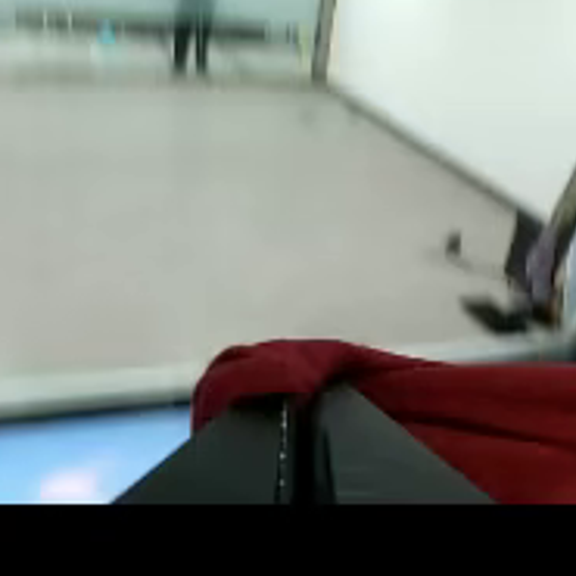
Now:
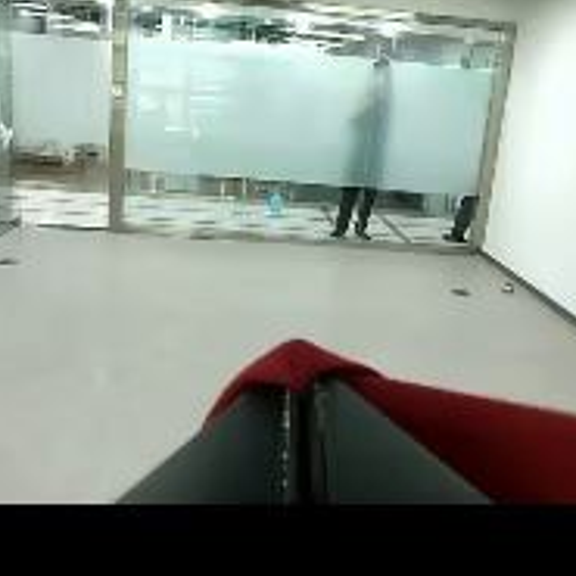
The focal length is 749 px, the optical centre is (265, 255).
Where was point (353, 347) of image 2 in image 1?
[203, 186]
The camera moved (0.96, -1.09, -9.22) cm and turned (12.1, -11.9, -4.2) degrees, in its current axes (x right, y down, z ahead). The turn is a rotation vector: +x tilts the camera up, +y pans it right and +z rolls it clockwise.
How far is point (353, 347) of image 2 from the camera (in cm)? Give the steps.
Match in image 1: (203, 186)
Lens distortion: small
Without the rotation = (203, 186) rotated by (-12.1, 11.9, 4.2) degrees = (359, 347)
Disparity in x = 359 - 353 = 6 px, too small to triangulate
Depth by eye ≈ 232.1 cm
